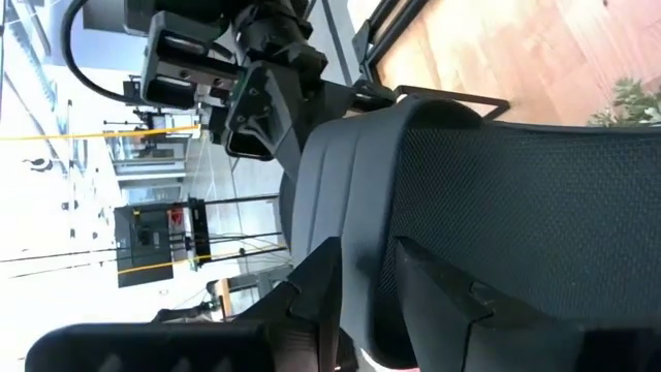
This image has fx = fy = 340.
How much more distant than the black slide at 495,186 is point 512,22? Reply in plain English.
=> Taking the black slide at 495,186 as the reference, point 512,22 is farther away by 326 mm.
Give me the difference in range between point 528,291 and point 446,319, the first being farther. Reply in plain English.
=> The camera's distance to point 528,291 is greater than its distance to point 446,319 by 40 mm.
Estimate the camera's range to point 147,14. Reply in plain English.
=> Point 147,14 has a depth from the camera of 177 mm.
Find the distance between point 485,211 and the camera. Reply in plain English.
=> The estimated depth of point 485,211 from the camera is 105 mm.
